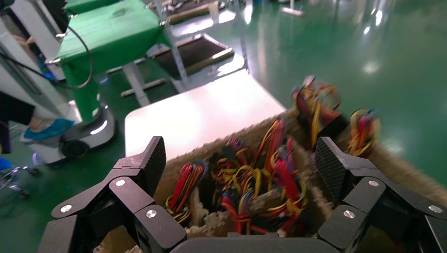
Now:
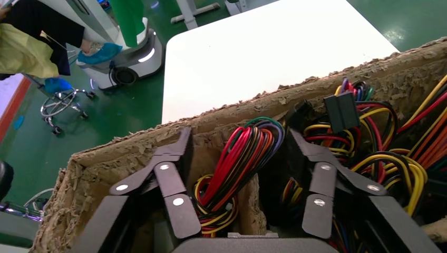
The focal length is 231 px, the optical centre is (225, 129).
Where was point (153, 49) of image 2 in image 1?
[105, 121]
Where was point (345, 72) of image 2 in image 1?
[231, 134]
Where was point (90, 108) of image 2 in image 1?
[32, 186]
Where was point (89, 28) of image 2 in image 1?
[40, 107]
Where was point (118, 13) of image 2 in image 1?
[76, 94]
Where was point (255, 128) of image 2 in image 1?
[194, 164]
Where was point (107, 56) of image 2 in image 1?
[57, 131]
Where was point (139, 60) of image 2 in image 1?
[91, 133]
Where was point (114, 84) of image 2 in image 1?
[62, 157]
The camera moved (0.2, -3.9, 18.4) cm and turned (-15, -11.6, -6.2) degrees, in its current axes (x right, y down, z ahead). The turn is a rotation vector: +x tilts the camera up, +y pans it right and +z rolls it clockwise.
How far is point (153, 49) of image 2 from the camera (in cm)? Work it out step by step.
Match in image 1: (105, 121)
Lens distortion: small
With the camera's turn undone = (105, 121) rotated by (15, 11.6, 6.2) degrees = (160, 51)
Disparity in x = 160 - 153 = 7 px, too small to triangulate
Depth by eye ≈ 180.0 cm
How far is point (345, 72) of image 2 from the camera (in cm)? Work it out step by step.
Match in image 1: (231, 134)
Lens distortion: small
With the camera's turn undone = (231, 134) rotated by (15, 11.6, 6.2) degrees = (283, 75)
Disparity in x = 283 - 345 = -62 px
Pixels from centre = 283 - 225 = 58 px
Depth = (focal length · move right - pixels from centre · move ahead) / disparity = (231 · 0.2 - 58 · 18.4) / (-62) = (46.2 - 1067.2) / (-62) = -1021 / (-62) = 16.5 cm
